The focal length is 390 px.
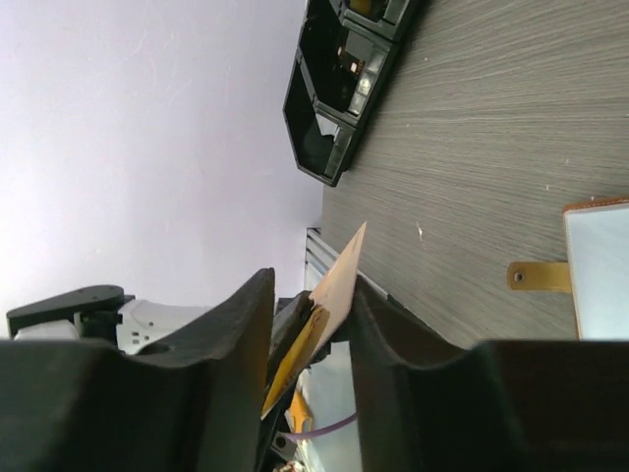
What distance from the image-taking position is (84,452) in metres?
0.036

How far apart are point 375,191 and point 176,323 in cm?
30.8

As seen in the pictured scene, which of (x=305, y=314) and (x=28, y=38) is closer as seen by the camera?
(x=305, y=314)

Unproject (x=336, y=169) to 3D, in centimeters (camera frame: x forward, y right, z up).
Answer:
(56.9, 3.0, 9.7)

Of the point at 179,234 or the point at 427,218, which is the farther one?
the point at 179,234

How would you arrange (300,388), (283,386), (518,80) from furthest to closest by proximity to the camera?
1. (300,388)
2. (518,80)
3. (283,386)

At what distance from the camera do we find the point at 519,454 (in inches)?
1.30

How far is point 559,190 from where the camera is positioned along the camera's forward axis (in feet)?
0.895

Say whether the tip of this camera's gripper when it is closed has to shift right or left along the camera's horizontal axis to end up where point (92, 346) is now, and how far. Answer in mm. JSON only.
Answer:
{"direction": "left", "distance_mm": 19}

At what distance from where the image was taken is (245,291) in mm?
120

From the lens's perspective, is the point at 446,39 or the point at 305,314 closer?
the point at 305,314

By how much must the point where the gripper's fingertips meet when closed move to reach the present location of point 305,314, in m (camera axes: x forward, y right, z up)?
(0.010, -0.002, -0.015)

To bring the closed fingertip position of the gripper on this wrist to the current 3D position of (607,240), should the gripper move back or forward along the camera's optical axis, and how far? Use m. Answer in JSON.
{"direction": "forward", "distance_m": 0.077}

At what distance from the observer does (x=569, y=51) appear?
0.261 meters

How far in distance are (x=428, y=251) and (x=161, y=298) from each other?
55.0 cm

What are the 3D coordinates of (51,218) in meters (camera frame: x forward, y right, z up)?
(0.649, -0.450, 0.029)

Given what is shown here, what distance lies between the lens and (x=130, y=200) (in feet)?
2.243

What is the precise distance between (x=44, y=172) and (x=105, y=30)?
249 mm

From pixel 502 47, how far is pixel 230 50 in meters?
0.499

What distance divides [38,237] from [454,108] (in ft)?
2.233

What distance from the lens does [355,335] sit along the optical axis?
121mm

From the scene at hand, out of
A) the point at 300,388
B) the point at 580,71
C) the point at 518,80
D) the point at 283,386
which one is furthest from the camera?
the point at 300,388

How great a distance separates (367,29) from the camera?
16.37 inches

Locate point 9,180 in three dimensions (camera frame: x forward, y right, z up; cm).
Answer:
(61.3, -49.4, 8.9)

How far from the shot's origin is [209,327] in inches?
3.52

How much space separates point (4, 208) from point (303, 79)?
530mm

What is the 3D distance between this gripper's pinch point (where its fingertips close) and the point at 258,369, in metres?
0.042
